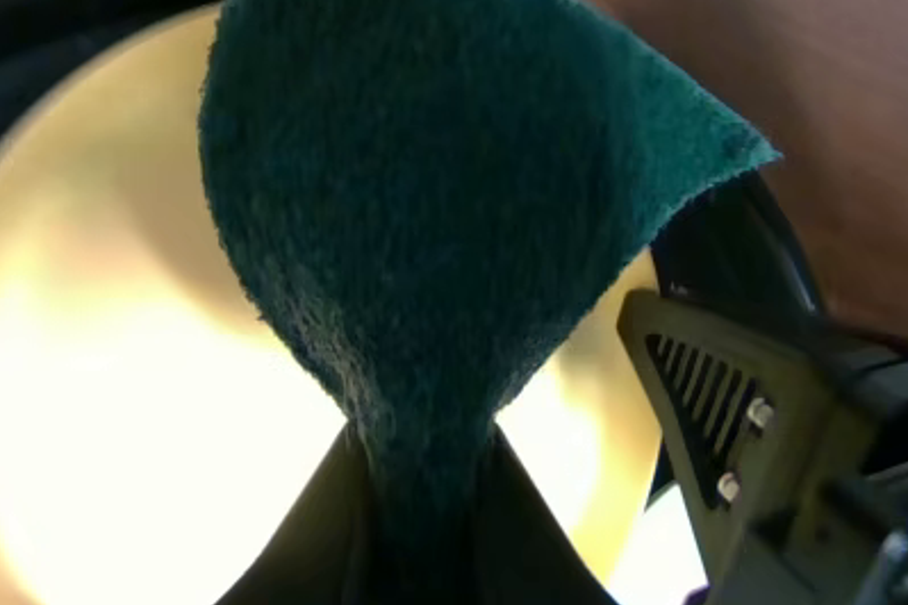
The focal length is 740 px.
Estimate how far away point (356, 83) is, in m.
0.07
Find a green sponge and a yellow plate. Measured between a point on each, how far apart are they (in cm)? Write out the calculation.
Green sponge: at (463, 144), depth ≈ 7.5 cm
Yellow plate: at (119, 424), depth ≈ 17.1 cm
Offset across the image ≈ 9.4 cm
Depth offset = 17.1 - 7.5 = 9.6 cm
Straight-line distance = sqrt(offset across the image^2 + depth offset^2) = sqrt(9.4^2 + 9.6^2) = 13.4 cm
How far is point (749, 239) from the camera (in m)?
0.26
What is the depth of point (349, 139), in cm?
7.5
